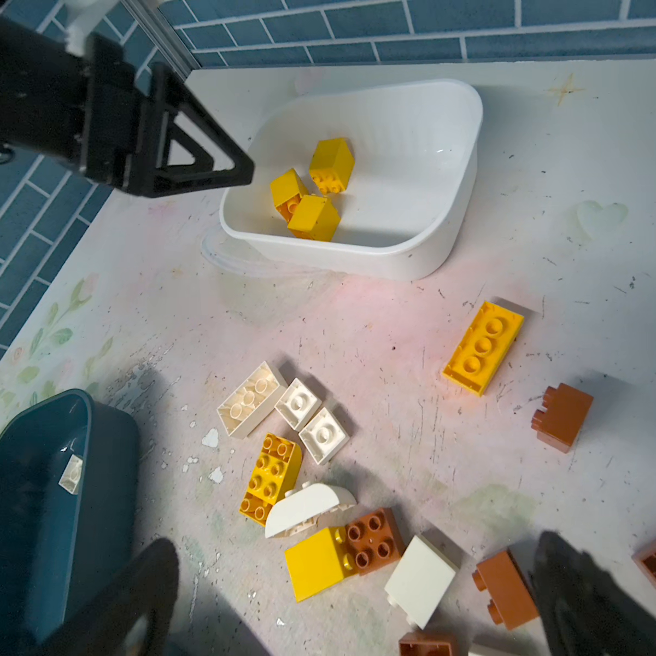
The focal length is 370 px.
Horizontally, the gripper falls on this side of the white container @ <410, 126> in the photo: left
The vertical direction in the picture that takes the yellow lego @ <494, 329> to the white container @ <410, 126> is up.
Relative to the gripper, the yellow lego @ <494, 329> is on the right.
